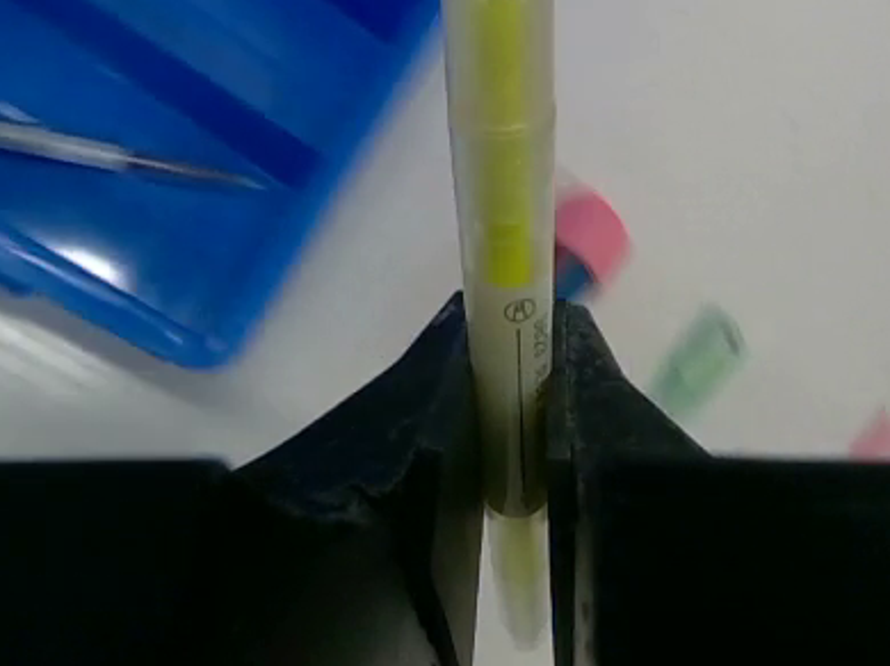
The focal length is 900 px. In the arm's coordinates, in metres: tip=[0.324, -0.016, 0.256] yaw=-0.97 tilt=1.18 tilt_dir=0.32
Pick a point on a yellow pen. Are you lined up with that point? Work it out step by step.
Yellow pen: at (494, 74)
Spot straight below the gripper: (204, 367)
Offset right in the image: about -0.038 m, after correcting for the viewing angle (in raw pixels, the point is right of the landing spot)
Offset up in the image: about 0.016 m
Image right, in the arm's axes = (cos(yaw), sin(yaw)) = (cos(-0.97), sin(-0.97)) = (0.565, -0.825)
Image up, in the arm's axes = (-sin(yaw), cos(yaw)) = (0.825, 0.565)
Move = offset right * image right + offset up * image up = -0.038 * (0.565, -0.825) + 0.016 * (0.825, 0.565) = (-0.008, 0.040) m
Goal = tip + move = (0.324, -0.016) + (-0.008, 0.040) = (0.316, 0.024) m
Distance to move = sqrt((-0.008)^2 + 0.040^2) = 0.041 m
Lined up (within 0.02 m)? 0.041 >= 0.02, so no
